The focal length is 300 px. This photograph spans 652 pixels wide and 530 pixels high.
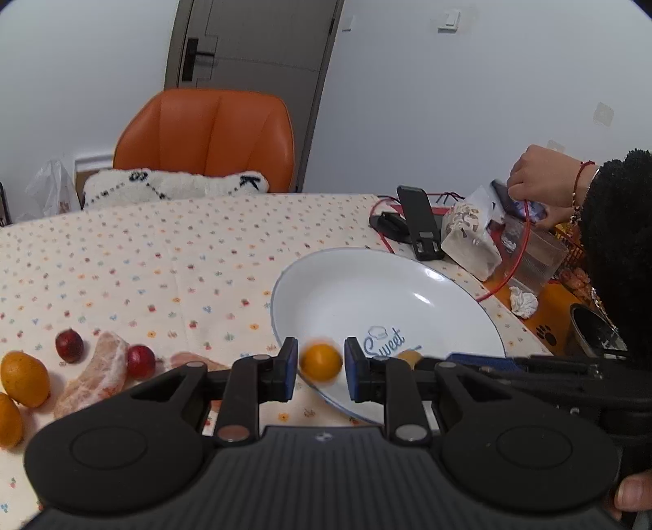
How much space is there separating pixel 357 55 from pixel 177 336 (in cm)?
156.2

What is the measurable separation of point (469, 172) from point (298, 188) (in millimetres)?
1216

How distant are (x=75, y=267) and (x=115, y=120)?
54.79 inches

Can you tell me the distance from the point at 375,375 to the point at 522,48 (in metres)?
1.056

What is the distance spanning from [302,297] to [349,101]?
142.7cm

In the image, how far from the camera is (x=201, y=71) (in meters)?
1.192

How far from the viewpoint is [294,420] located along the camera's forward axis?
187mm

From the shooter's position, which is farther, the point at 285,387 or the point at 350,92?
the point at 350,92

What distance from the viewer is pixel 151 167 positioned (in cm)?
65.2

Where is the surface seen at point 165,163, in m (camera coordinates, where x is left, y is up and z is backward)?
(0.408, 0.281, -0.672)

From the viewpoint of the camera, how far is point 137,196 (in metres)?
0.572

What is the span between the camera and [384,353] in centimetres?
24.8

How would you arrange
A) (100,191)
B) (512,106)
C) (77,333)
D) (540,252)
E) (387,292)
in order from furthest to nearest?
(512,106) → (100,191) → (540,252) → (387,292) → (77,333)

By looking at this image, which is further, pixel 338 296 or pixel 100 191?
pixel 100 191

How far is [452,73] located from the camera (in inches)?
33.06

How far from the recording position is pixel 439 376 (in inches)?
3.53

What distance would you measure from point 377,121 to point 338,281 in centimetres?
118.2

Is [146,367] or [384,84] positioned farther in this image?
[384,84]

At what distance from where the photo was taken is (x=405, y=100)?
41.92 inches

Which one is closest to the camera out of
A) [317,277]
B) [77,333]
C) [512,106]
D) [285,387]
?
[285,387]

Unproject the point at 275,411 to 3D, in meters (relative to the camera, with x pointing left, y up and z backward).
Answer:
(0.033, -0.095, -0.190)

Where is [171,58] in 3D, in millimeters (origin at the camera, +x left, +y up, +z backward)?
(743, 1050, -1069)

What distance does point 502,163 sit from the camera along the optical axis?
2.563 feet
